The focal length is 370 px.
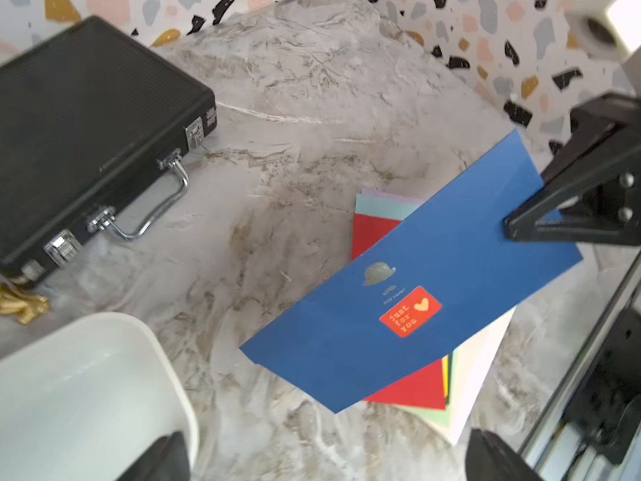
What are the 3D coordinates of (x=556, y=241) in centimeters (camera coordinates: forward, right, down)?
(21.6, 13.9, 0.1)

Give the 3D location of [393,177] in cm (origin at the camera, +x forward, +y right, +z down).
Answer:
(54.4, 10.7, -8.5)

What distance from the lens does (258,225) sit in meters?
0.47

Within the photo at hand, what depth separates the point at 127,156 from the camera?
1.342 feet

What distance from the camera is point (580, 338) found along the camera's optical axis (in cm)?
47.7

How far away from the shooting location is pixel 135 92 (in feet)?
1.46

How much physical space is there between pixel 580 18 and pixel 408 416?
0.35 meters

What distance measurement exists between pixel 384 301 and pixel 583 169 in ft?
0.43

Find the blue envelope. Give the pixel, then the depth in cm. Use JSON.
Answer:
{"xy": [408, 287], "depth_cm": 23.8}

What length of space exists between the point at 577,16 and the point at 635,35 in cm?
2.8

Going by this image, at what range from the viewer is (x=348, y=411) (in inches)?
15.34

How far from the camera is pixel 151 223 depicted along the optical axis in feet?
1.46

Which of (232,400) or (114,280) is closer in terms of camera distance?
(232,400)

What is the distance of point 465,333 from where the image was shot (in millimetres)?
263

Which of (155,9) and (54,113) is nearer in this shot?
(54,113)

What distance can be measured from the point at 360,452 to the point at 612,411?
302mm

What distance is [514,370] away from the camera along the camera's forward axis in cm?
44.2

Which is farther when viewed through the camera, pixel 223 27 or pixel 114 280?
pixel 223 27
